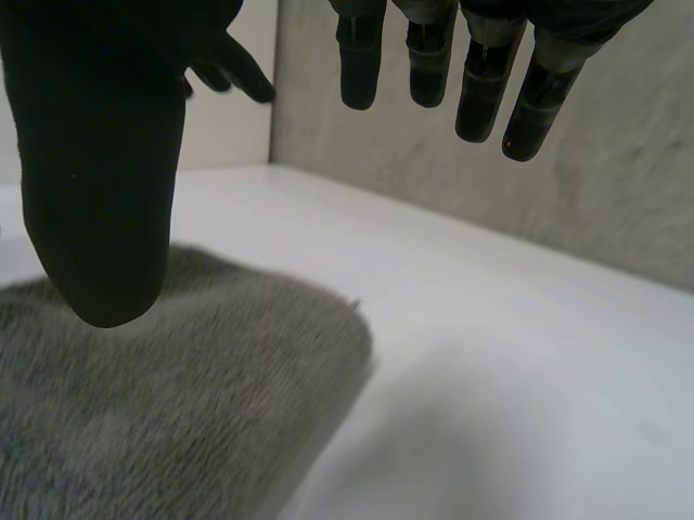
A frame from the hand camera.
Need the closer of the point at 309,178 and the point at 542,189 to the camera. Tell me briefly.
Answer:
Pretty sure it's the point at 542,189.
What distance separates the point at 652,242 from the camera? Answer in inches. Tell me briefly.
Answer:
Estimated at 21.1 in.
Estimate the distance from the camera to the point at 556,260. Answer in inches. Tell me briefly.
Answer:
It's roughly 22.5 in from the lens.
What's the camera's distance to the point at 357,170? Answer in inches. Tell me briefly.
Answer:
Close to 31.9 in.
In this picture, how far from the camera is the point at 604,133? Answer in inches. Tell me briefly.
Answer:
Close to 21.4 in.
What depth would a depth sensor at the camera report for the point at 642,291? Answer in inches. Tell me briefly.
Answer:
Approximately 20.0 in.
how far the point at 652,242 from the point at 357,170
Answer in inches. Tell me briefly.
Answer:
The distance is about 18.8 in.
